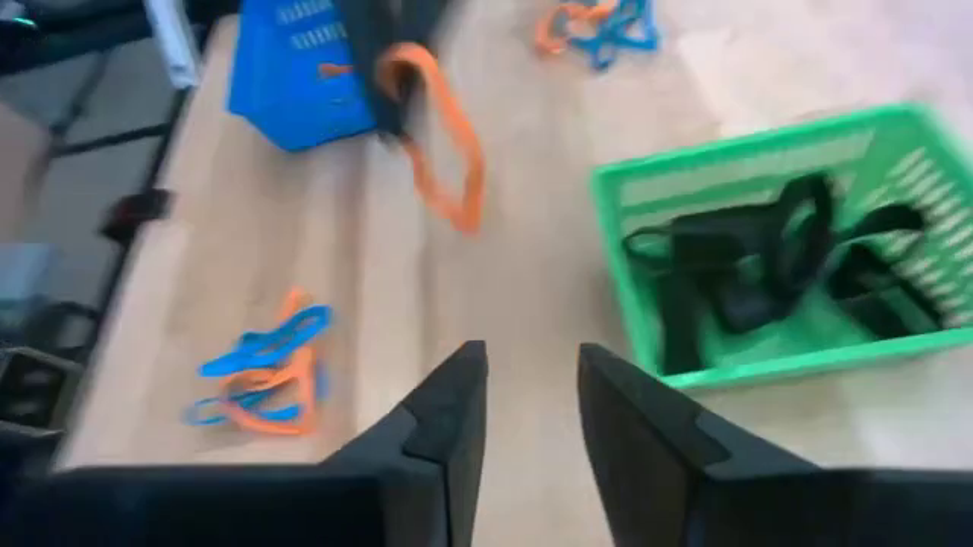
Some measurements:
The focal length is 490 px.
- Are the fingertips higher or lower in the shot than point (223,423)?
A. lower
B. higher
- B
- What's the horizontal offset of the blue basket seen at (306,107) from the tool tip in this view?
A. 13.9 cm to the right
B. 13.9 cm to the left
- B
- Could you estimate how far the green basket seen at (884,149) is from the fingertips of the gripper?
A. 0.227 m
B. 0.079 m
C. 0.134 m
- A
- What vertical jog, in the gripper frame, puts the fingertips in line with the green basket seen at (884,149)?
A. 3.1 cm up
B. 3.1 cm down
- A
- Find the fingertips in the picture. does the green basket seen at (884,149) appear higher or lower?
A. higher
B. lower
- A
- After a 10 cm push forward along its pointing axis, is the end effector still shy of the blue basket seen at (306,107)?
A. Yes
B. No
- A
